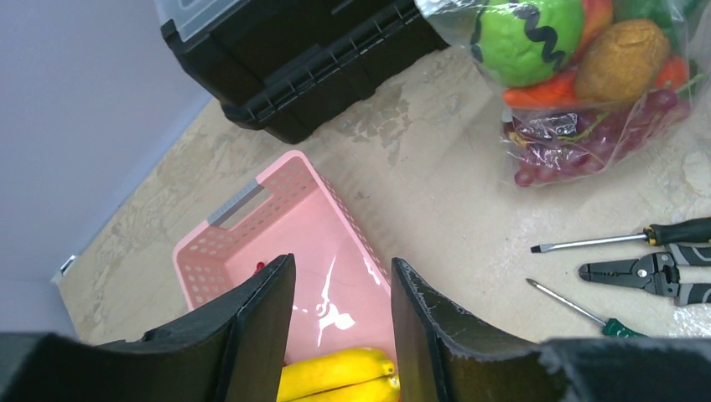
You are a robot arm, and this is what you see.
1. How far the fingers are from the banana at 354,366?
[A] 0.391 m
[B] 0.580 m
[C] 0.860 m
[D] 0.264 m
[D] 0.264 m
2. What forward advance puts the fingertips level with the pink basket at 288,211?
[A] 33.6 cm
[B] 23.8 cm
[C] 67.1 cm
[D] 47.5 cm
[B] 23.8 cm
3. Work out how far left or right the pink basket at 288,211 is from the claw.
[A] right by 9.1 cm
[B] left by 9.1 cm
[B] left by 9.1 cm
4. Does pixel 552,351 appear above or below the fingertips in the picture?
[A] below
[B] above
[A] below
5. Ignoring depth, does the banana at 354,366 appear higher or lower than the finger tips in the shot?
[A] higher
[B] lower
[B] lower
